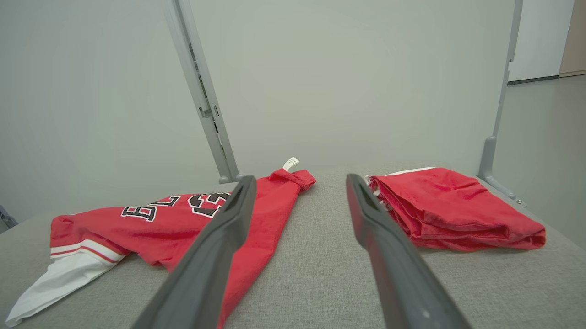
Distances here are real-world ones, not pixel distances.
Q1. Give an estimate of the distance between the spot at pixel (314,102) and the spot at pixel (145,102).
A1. ~57.5 cm

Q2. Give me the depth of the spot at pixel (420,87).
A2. ~74.5 cm

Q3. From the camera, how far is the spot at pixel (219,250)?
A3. ~7.3 cm

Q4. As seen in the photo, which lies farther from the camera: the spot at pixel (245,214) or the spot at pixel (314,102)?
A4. the spot at pixel (314,102)

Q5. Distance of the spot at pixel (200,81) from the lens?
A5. ~74.4 cm

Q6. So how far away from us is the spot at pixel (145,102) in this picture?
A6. ~76.2 cm

